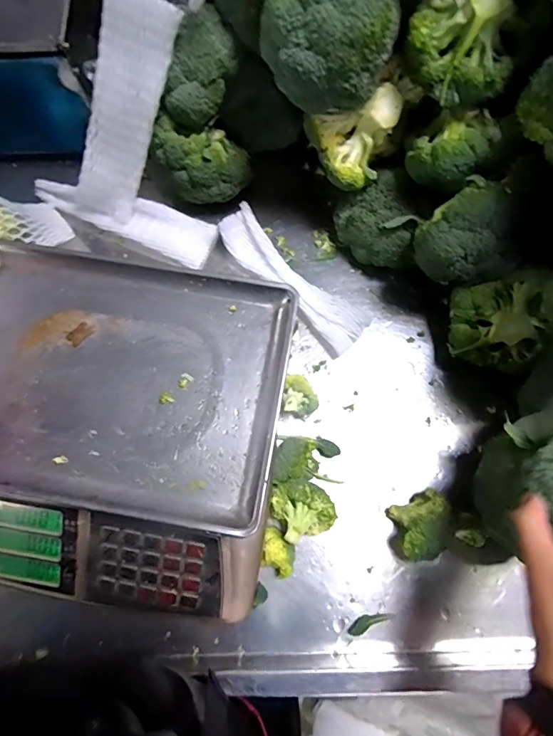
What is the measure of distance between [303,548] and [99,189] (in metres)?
0.494

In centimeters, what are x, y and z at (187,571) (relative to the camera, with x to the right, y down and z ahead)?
(-8.7, 19.7, 42.4)

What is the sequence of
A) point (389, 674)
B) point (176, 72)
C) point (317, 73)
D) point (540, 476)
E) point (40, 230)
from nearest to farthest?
point (540, 476), point (317, 73), point (389, 674), point (176, 72), point (40, 230)

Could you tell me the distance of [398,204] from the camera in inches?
19.80

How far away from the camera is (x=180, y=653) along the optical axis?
0.461 metres

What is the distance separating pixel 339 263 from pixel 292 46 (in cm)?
25.9

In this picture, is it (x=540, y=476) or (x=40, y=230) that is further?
(x=40, y=230)

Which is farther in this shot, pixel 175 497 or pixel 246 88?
pixel 246 88

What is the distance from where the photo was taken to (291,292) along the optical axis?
0.442 m

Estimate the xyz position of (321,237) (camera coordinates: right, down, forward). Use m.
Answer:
(0.061, -0.177, 0.594)

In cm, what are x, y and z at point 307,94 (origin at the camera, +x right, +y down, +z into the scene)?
(3.0, -26.2, 41.9)

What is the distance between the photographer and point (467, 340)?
495 millimetres

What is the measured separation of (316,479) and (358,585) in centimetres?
12.1

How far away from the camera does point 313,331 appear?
56.3 centimetres

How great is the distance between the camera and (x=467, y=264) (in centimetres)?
44.0

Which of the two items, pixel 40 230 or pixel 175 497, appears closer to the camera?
pixel 175 497

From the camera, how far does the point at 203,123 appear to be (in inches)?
20.39

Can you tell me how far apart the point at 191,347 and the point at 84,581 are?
25.8 centimetres

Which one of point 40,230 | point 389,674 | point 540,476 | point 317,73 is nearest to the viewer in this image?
point 540,476

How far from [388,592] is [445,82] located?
1.687ft

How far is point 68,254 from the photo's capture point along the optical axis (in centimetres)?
45.9

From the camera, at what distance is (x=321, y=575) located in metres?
0.477

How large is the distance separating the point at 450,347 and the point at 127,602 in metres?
0.442
